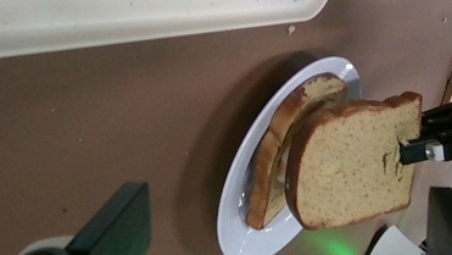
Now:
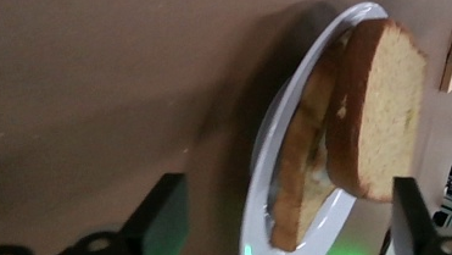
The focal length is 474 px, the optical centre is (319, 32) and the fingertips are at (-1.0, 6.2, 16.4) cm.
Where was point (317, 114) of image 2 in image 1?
[280, 137]
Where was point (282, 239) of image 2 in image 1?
[253, 220]
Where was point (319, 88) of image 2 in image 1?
[283, 119]
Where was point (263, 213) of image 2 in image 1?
[239, 200]
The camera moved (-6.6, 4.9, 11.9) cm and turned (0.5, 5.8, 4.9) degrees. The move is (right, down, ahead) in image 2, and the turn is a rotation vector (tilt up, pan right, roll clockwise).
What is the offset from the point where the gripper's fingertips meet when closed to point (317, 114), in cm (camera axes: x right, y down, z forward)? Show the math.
Match in image 1: (280, 137)
Lens distortion: small
Corrected for the turn = (280, 137) rotated by (-0.5, -5.8, -4.9) degrees = (241, 148)
Disparity in x = 241 - 317 = -76 px
Pixels from centre = 241 - 319 = -78 px
Depth = (focal length * move right - pixels from centre * move ahead) / disparity = (474 * (-6.6) - (-78) * 11.9) / (-76) = (-3128.4 - (-928.2)) / (-76) = -2200.2 / (-76) = 28.9 cm
Right of the camera = (x - centre x) * depth / focal length = (317 - 319) * 28.9 / 474 = -0.1 cm
Down from the camera = (y - centre y) * depth / focal length = (114 - 32) * 28.9 / 474 = 5.0 cm
Offset = (right, down, depth) - fingertips = (-0.1, 5.0, 28.9) - (-1.0, 6.2, 16.4) = (0.9, -1.2, 12.5) cm
Between the fingers? no
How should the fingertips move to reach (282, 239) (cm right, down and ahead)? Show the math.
Match in image 1: (253, 220)
Lens distortion: small
Corrected for the turn = (253, 220) rotated by (-0.5, -5.8, -4.9) degrees = (220, 235)
Disparity in x = 220 - 282 = -62 px
Pixels from centre = 220 - 319 = -99 px
Depth = (focal length * move right - pixels from centre * move ahead) / disparity = (474 * (-6.6) - (-99) * 11.9) / (-62) = (-3128.4 - (-1178.1)) / (-62) = -1950.3 / (-62) = 31.5 cm
Right of the camera = (x - centre x) * depth / focal length = (282 - 319) * 31.5 / 474 = -2.5 cm
Down from the camera = (y - centre y) * depth / focal length = (239 - 32) * 31.5 / 474 = 13.8 cm
Offset = (right, down, depth) - fingertips = (-2.5, 13.8, 31.5) - (-1.0, 6.2, 16.4) = (-1.5, 7.6, 15.1) cm
Between the fingers? no
